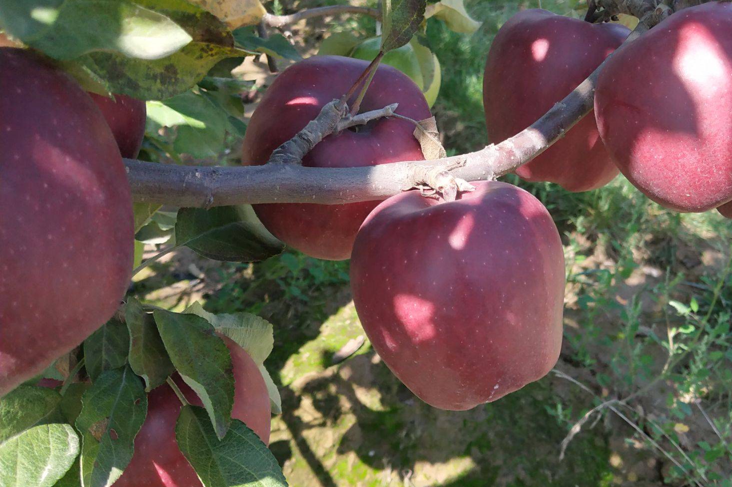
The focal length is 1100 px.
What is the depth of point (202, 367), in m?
0.43
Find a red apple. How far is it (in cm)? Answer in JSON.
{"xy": [462, 293], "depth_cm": 43.7}
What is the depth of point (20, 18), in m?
0.27
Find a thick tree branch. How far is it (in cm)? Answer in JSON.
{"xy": [350, 179], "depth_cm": 41.2}
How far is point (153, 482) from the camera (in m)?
0.48
